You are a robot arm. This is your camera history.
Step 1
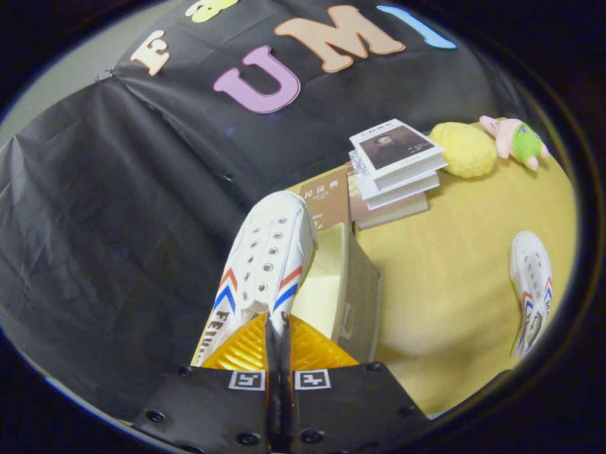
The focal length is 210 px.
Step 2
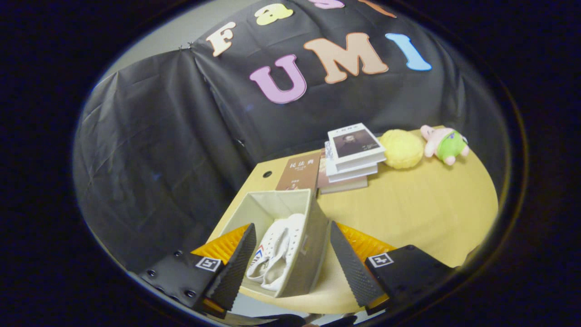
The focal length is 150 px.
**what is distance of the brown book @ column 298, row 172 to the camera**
approx. 62.5 cm

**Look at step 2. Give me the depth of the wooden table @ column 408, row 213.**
approx. 30.7 cm

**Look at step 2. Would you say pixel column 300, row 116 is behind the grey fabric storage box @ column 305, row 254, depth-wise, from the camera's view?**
yes

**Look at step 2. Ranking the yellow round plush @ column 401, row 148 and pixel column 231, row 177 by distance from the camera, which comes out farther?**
pixel column 231, row 177

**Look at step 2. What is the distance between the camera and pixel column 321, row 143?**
approx. 93.8 cm

